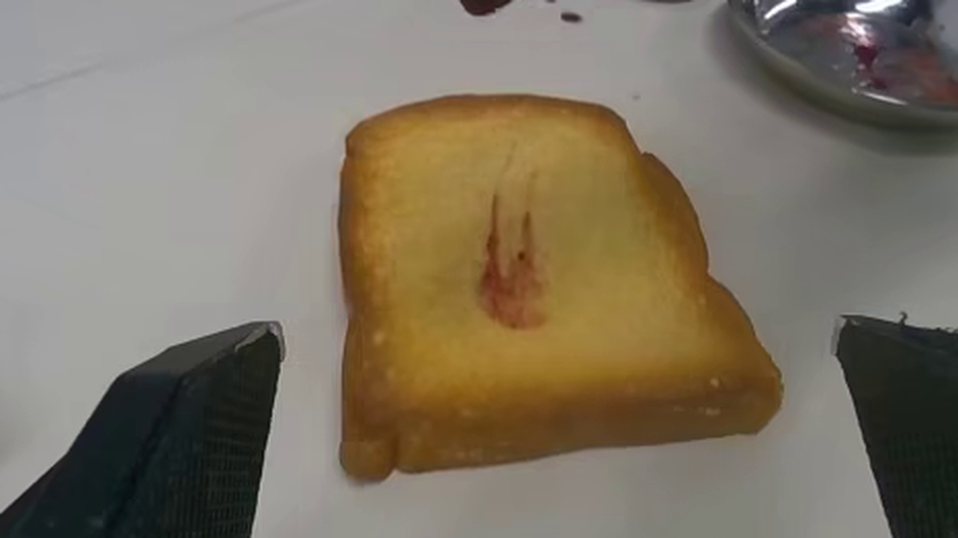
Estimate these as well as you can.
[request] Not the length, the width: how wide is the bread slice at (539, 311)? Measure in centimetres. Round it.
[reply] 11cm
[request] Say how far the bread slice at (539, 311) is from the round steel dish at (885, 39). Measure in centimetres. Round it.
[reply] 26cm
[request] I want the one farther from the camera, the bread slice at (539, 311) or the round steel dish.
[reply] the round steel dish
